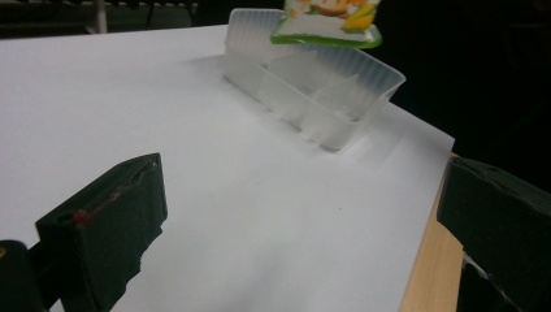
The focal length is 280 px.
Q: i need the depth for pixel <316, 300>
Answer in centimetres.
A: 21.1 cm.
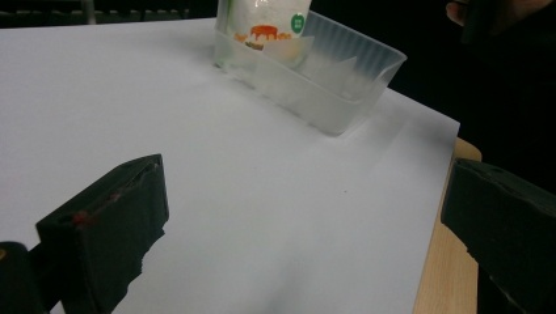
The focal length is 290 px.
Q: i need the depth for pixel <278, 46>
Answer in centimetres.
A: 37.4 cm.
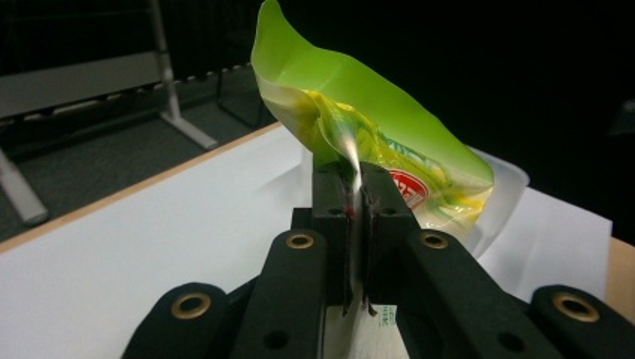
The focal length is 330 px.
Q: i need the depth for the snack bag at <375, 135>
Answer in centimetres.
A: 12.3 cm.
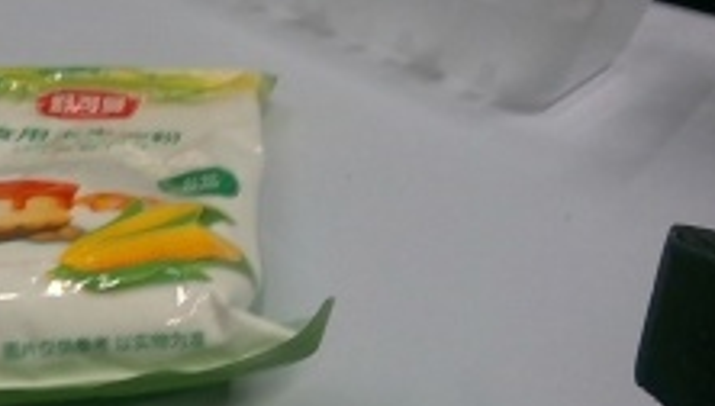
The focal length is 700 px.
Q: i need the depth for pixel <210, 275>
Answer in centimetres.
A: 16.6 cm.
